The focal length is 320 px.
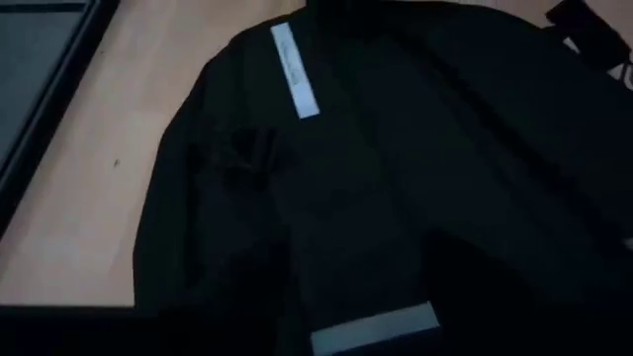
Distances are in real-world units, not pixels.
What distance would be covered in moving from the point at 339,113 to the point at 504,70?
122mm

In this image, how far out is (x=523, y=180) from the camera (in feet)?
0.649

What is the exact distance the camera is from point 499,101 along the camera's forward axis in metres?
0.219

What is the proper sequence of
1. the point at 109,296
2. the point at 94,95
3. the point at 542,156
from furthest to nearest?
the point at 94,95, the point at 109,296, the point at 542,156

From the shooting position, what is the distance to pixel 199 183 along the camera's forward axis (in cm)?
24.9

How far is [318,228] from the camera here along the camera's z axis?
0.212m

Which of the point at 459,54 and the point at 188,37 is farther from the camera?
the point at 188,37

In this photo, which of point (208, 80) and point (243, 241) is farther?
point (208, 80)

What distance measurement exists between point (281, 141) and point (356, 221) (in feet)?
0.284

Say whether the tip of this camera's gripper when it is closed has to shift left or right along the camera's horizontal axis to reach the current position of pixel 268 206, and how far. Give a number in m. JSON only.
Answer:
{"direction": "left", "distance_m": 0.046}

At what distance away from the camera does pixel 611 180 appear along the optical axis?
0.183 meters

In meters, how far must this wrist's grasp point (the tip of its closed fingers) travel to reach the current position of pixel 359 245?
0.095

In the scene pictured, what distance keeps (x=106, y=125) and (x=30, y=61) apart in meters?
0.174

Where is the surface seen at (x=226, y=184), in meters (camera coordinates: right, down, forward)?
(-0.071, 0.002, 0.243)

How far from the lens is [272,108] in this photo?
0.864 ft

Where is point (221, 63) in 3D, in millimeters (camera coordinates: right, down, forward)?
(-92, -111, 300)

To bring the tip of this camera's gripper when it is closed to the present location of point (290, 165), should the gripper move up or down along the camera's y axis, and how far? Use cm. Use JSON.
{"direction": "up", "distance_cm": 3.1}

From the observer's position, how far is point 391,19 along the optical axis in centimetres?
26.8

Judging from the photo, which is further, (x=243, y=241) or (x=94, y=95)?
(x=94, y=95)

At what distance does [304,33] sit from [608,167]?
0.246 metres

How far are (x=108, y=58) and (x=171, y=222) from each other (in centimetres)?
24.5

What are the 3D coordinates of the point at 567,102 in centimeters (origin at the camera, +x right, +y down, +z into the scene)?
(16.3, -5.2, 20.8)

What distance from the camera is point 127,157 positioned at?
1.019ft

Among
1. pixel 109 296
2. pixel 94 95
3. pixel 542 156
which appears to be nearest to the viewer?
pixel 542 156

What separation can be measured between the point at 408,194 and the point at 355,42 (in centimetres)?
14.6

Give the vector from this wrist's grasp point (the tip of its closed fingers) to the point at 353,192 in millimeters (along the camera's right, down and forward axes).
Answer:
(13, -12, 107)

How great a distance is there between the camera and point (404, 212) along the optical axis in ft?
0.669
